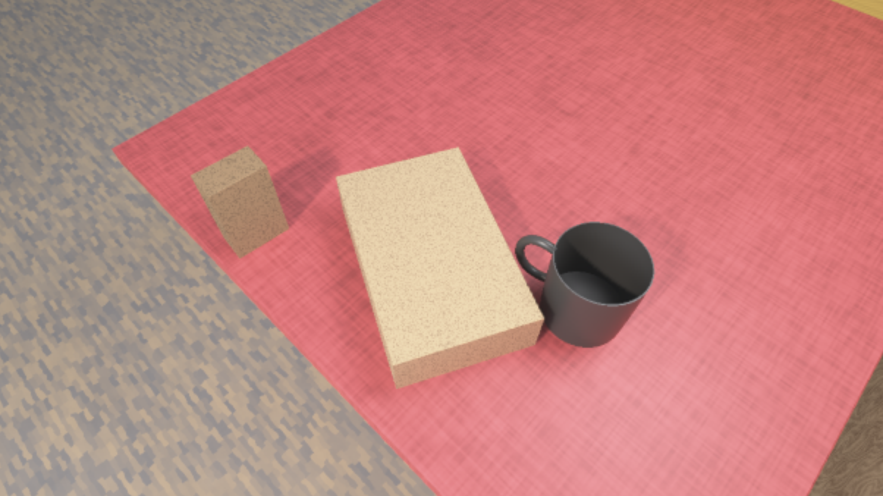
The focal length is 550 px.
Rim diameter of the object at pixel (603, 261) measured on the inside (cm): 8.9
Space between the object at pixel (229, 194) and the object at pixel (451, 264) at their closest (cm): 6.5
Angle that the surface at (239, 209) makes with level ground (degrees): 90
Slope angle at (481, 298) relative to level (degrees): 0
